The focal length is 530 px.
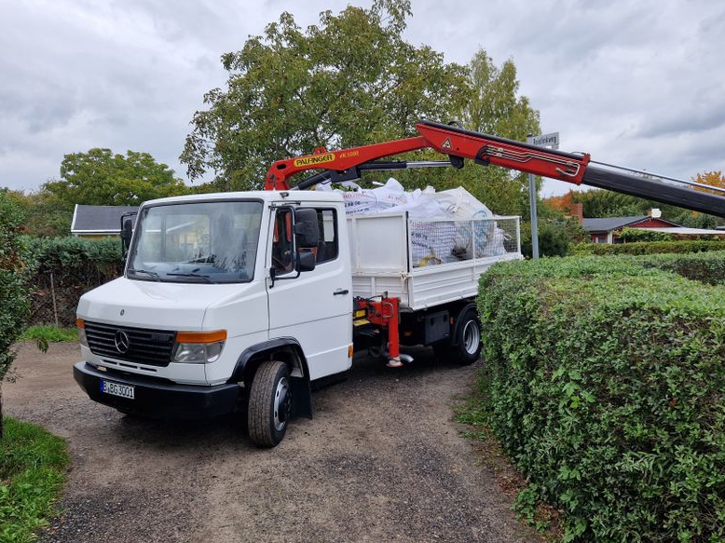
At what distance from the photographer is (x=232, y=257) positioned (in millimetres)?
5034

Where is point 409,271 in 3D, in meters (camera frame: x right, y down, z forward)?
(0.60, 0.00, 6.69)

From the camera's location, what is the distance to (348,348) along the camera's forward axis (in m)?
6.08

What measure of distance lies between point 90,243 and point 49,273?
3.34 ft

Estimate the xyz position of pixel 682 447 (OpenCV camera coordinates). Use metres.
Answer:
(1.57, 0.86, 2.51)

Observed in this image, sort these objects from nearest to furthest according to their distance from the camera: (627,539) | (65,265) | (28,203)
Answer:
(627,539), (65,265), (28,203)

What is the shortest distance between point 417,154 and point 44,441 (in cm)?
1088

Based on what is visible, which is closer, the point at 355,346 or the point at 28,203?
the point at 355,346

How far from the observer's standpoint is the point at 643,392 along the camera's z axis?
278 centimetres

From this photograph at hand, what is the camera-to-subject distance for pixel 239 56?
12900 mm

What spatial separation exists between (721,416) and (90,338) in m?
5.03

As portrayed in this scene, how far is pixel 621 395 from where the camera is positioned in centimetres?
290

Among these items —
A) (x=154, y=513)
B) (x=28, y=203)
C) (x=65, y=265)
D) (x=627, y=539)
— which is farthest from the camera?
(x=28, y=203)

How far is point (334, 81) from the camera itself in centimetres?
1205

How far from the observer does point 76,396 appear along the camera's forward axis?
697 centimetres

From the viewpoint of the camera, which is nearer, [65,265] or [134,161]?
[65,265]

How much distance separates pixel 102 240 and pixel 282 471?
957 centimetres

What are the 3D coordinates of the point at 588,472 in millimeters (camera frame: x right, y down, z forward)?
(1354, 1204, 3099)

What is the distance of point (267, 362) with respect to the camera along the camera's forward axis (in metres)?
5.12

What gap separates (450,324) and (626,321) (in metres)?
4.85

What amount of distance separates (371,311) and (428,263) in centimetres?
108

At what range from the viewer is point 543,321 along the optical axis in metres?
3.77

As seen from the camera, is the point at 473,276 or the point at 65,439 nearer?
the point at 65,439
